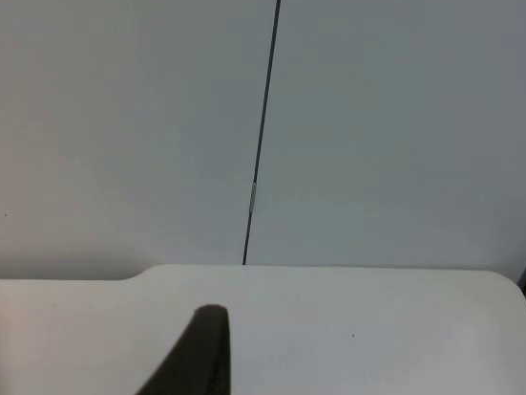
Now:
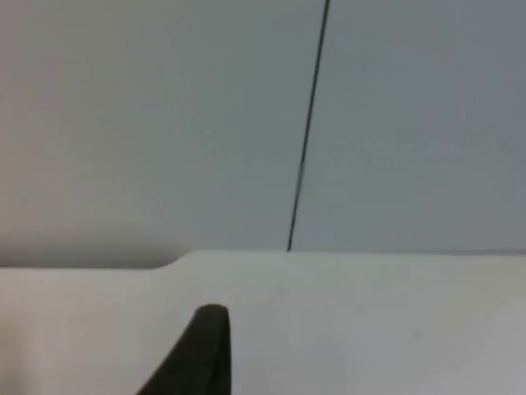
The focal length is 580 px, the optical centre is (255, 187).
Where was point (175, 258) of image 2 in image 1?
[141, 272]
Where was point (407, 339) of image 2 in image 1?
[345, 338]
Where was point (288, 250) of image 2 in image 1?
[243, 264]
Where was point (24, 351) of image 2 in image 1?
[3, 349]
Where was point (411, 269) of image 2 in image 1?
[351, 280]
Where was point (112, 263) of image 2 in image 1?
[84, 276]
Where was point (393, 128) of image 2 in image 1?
[330, 154]
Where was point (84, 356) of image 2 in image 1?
[57, 353]
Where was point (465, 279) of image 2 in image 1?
[397, 289]
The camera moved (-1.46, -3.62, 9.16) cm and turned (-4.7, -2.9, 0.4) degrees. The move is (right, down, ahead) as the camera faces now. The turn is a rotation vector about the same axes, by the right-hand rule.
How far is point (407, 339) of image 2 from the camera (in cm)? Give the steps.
Match in image 1: (345, 338)
Lens distortion: small
Without the rotation = (345, 338) rotated by (4.7, 2.9, -0.4) degrees = (374, 289)
Shift in y = 289 - 339 = -50 px
Pixels from centre = 289 - 187 = 102 px
Depth = (focal length * move down - pixels from centre * move ahead) / shift = (580 * (-3.62) - 102 * 9.16) / (-50) = (-2099.6 - 934.32) / (-50) = -3033.92 / (-50) = 60.7 cm
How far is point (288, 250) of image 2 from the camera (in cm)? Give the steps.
Match in image 1: (243, 264)
Lens distortion: small
Without the rotation = (243, 264) rotated by (4.7, 2.9, -0.4) degrees = (273, 216)
Shift in y = 216 - 250 = -34 px
Pixels from centre = 216 - 187 = 29 px
Depth = (focal length * move down - pixels from centre * move ahead) / shift = (580 * (-3.62) - 29 * 9.16) / (-34) = (-2099.6 - 265.64) / (-34) = -2365.24 / (-34) = 69.6 cm
